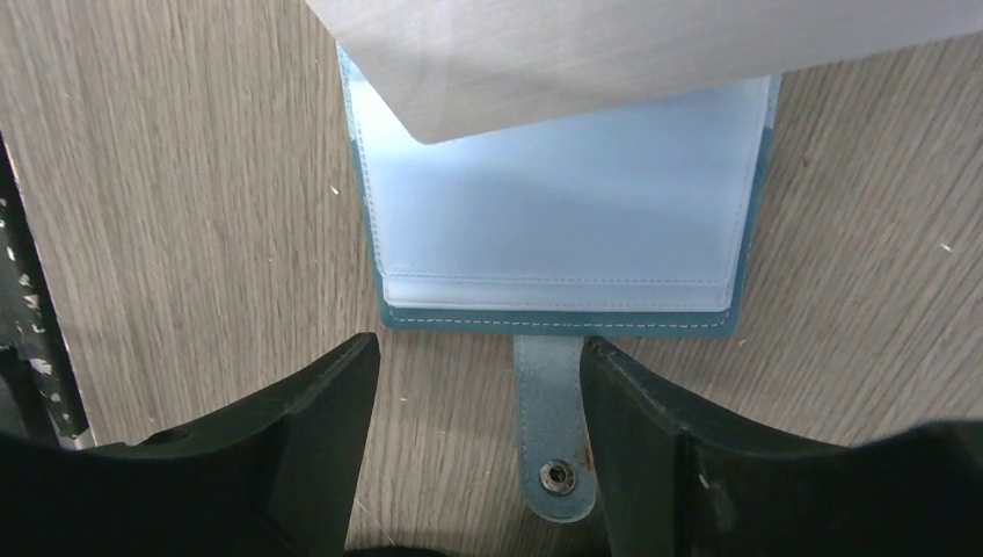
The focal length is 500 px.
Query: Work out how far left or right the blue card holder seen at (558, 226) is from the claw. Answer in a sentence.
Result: The left/right gap between the gripper fingers and the blue card holder seen at (558, 226) measures 2.1 cm right.
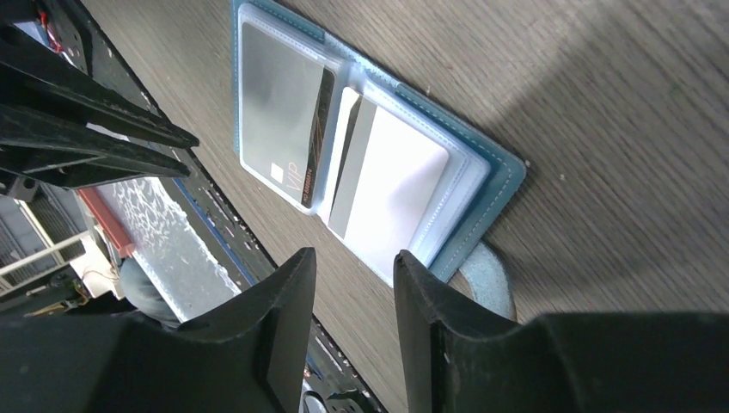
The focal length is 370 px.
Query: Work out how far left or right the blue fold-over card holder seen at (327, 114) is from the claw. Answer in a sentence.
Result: The left/right gap between the gripper fingers and the blue fold-over card holder seen at (327, 114) measures 1.1 cm left.
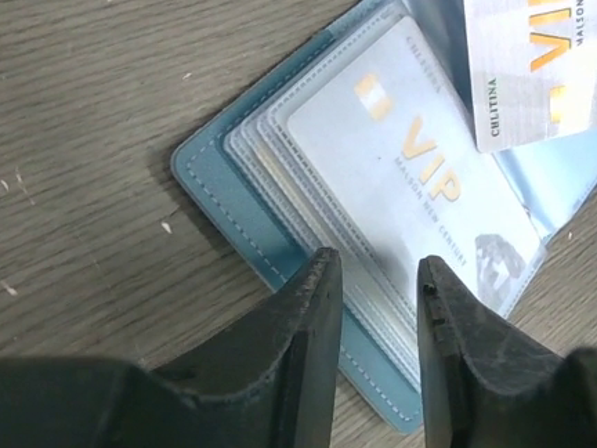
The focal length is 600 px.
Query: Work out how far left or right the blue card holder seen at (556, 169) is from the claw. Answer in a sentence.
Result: The left/right gap between the gripper fingers and the blue card holder seen at (556, 169) measures 6.0 cm right.
